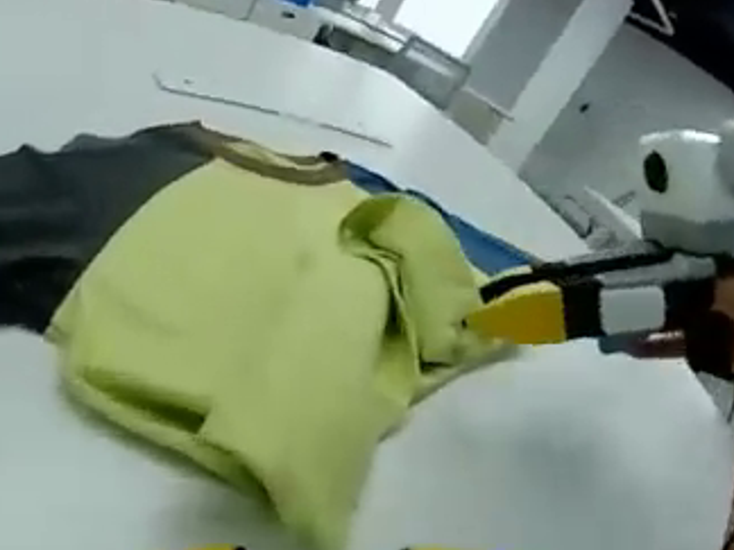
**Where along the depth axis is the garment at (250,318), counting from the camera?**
8.1 in

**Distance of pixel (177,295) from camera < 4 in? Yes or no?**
no

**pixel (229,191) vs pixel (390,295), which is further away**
pixel (229,191)

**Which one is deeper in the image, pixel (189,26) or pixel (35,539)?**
pixel (189,26)

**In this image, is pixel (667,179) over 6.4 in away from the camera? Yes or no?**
yes

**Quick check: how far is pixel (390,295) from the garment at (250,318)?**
2.8 in

